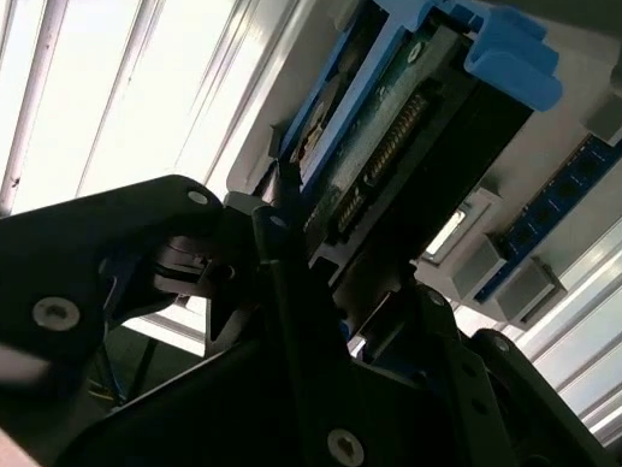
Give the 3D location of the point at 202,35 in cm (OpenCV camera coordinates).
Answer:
(-5.3, -9.7, 23.2)

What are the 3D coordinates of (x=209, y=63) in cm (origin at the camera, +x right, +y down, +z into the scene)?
(-5.1, -8.5, 23.9)

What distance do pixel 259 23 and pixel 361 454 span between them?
21.3 cm

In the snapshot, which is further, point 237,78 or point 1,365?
point 237,78

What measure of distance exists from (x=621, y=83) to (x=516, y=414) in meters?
0.079

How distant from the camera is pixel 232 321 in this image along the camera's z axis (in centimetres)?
10.3

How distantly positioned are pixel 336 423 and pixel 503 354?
6.3 centimetres

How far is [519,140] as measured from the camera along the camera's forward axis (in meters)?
0.252

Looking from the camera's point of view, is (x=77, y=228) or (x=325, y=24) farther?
(x=325, y=24)

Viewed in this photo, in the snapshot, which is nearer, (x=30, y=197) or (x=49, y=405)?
(x=49, y=405)

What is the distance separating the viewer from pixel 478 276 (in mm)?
275

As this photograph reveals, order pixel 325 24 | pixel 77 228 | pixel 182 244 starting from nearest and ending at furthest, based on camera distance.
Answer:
pixel 77 228 → pixel 182 244 → pixel 325 24

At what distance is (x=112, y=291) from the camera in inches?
3.46

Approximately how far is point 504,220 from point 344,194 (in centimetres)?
19.5

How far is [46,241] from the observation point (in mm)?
76

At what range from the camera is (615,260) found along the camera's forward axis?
11.93 inches

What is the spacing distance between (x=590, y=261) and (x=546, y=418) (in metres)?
0.241

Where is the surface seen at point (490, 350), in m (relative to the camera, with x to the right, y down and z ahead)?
(0.043, 0.028, 0.115)

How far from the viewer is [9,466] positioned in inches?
2.29

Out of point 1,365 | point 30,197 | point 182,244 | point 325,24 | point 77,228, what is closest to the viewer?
point 1,365

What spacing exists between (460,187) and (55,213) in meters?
0.078

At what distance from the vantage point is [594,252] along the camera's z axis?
11.80 inches

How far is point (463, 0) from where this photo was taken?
0.102m
